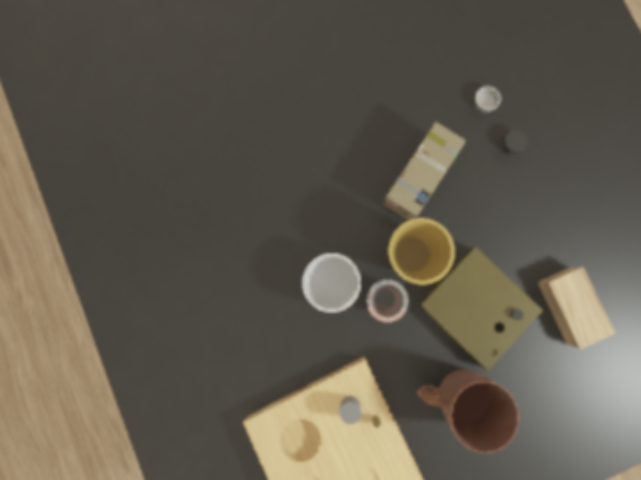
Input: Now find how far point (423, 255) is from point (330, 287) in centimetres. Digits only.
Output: 13
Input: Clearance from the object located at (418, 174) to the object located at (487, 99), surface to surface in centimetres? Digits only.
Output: 7
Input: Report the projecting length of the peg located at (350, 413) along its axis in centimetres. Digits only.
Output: 3
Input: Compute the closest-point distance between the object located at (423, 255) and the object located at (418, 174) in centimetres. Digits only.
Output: 1
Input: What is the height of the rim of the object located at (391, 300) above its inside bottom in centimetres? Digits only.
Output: 5
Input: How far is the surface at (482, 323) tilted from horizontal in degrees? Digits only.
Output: 0
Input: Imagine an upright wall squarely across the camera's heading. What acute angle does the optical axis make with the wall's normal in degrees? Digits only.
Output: 85
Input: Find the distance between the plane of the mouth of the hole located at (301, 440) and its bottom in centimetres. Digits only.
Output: 2
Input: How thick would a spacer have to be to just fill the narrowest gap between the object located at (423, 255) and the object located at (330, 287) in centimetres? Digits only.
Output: 4
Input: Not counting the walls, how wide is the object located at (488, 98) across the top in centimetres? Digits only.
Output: 3
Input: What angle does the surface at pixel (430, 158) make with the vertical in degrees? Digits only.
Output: 90
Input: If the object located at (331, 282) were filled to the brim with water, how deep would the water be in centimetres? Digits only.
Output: 5
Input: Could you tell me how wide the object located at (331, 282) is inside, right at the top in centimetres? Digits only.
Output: 6
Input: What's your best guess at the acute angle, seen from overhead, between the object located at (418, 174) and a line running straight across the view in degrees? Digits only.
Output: 56
